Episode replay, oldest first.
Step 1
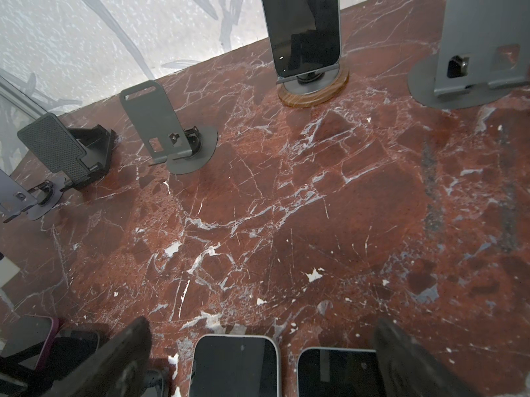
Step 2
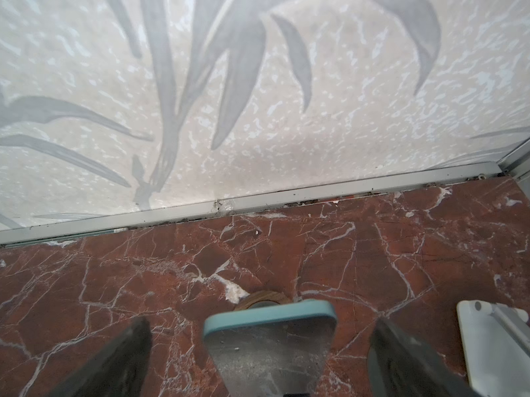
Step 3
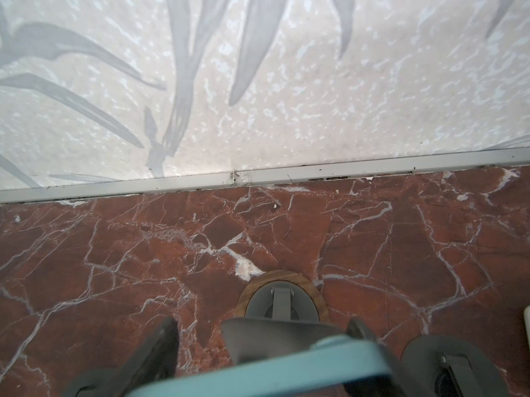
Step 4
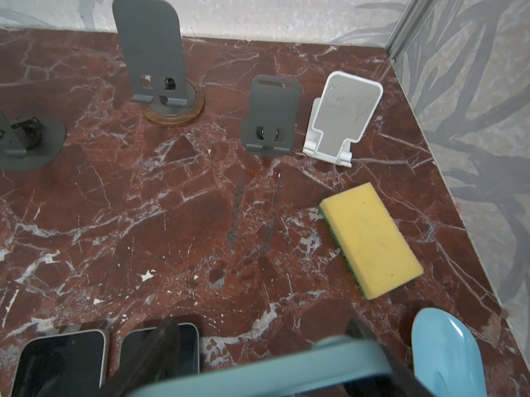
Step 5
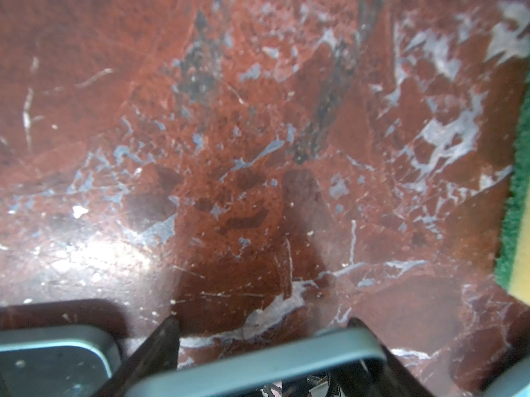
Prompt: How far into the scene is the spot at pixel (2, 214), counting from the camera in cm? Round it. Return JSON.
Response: {"estimate_cm": 7}

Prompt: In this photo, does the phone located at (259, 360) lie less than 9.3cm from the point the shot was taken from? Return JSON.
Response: {"estimate": true}

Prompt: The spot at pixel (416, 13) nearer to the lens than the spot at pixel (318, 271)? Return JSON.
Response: {"estimate": true}

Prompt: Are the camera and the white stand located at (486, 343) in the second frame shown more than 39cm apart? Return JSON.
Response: {"estimate": false}

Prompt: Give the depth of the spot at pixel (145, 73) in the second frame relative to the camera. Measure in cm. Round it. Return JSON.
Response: {"estimate_cm": 19}

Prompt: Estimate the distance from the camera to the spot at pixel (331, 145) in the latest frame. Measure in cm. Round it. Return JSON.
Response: {"estimate_cm": 8}

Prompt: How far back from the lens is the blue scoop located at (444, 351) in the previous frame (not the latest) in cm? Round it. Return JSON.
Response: {"estimate_cm": 23}

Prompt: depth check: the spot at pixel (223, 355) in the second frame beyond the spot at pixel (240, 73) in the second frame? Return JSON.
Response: {"estimate": false}

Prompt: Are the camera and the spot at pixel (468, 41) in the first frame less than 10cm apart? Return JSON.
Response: {"estimate": false}

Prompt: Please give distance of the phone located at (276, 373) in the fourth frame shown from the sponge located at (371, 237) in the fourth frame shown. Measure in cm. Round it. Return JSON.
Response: {"estimate_cm": 24}

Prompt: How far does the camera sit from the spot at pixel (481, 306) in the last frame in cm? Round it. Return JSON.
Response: {"estimate_cm": 13}

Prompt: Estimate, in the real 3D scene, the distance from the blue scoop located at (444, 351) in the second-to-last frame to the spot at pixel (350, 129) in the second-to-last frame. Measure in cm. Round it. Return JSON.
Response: {"estimate_cm": 25}

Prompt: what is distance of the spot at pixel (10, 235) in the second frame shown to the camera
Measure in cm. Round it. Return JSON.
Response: {"estimate_cm": 33}

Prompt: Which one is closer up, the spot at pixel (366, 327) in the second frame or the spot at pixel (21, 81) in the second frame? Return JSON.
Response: {"estimate": "spot at pixel (21, 81) in the second frame"}

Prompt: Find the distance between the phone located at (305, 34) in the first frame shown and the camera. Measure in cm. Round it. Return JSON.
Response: {"estimate_cm": 23}

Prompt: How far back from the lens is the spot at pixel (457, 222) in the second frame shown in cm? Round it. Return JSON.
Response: {"estimate_cm": 32}

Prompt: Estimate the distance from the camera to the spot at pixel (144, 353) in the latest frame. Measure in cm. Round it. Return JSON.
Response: {"estimate_cm": 7}

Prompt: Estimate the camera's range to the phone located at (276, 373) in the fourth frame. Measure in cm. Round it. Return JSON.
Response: {"estimate_cm": 5}

